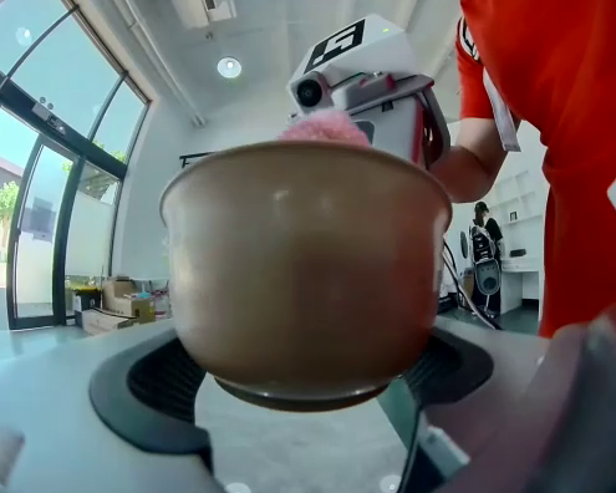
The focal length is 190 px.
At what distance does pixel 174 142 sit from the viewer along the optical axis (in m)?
3.553

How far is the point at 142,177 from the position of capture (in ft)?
9.085

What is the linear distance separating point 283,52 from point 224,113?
2.269 meters

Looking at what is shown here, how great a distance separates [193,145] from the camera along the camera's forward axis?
4025mm

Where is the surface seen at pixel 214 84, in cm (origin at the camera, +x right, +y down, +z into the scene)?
(-265.4, -454.6, 382.3)

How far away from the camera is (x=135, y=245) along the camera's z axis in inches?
107.32

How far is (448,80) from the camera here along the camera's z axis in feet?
13.219

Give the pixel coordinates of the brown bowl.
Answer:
(309, 273)

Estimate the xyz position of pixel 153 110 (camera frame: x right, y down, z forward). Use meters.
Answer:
(-3.334, -2.845, 2.685)

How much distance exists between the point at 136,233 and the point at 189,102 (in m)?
3.342

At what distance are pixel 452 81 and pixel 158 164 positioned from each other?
29.945ft

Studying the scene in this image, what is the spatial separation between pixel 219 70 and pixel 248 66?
53.19 inches

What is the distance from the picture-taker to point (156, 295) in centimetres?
253.3

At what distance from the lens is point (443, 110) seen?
434.1cm

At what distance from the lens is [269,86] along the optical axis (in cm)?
417.4
